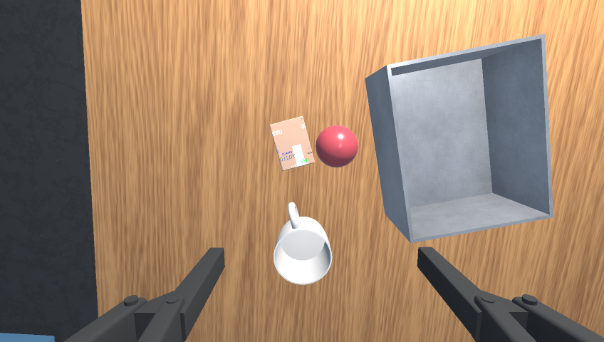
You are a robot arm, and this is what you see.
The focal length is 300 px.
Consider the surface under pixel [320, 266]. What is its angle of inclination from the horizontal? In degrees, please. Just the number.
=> 88
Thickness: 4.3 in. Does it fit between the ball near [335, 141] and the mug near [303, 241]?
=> No.
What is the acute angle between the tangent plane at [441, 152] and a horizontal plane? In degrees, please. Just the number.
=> 0
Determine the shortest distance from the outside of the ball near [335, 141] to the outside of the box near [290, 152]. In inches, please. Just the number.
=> 0.2
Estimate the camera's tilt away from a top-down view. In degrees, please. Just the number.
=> 10
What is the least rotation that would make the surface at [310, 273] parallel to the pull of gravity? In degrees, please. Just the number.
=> 1
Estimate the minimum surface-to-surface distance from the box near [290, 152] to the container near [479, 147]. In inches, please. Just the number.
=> 3.5
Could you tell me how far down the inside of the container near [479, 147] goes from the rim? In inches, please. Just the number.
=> 4.0
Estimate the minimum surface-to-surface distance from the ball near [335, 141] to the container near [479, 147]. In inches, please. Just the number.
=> 1.1
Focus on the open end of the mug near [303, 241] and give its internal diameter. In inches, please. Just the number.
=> 2.9
